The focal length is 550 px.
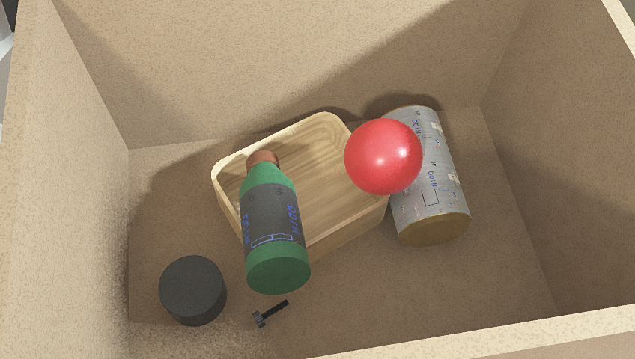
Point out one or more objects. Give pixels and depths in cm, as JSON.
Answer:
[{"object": "can", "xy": [433, 189], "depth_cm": 47.4}, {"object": "cylinder", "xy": [192, 290], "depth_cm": 46.0}, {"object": "bolt", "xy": [268, 313], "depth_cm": 47.6}, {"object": "bottle", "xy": [271, 228], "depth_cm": 41.9}]

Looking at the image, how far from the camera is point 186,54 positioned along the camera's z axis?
1.506ft

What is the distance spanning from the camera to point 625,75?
363mm

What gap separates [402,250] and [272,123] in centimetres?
18.4

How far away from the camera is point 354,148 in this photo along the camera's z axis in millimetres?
448

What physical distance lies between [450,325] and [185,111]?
1.025 feet

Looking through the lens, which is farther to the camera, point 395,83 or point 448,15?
point 395,83

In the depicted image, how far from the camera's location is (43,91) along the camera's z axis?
0.352 meters

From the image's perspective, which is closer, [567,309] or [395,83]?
[567,309]

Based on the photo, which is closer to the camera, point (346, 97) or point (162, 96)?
point (162, 96)

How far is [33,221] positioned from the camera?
31.0 cm

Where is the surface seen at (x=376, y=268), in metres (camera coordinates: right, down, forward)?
(0.054, 0.082, 0.508)

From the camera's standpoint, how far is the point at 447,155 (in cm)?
50.3

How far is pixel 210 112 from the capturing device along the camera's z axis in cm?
53.2

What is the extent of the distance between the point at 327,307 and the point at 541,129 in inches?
9.57

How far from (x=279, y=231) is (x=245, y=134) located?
185 mm

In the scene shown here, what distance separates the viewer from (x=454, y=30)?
1.600 feet

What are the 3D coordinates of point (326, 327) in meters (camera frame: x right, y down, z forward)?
(0.007, 0.129, 0.480)
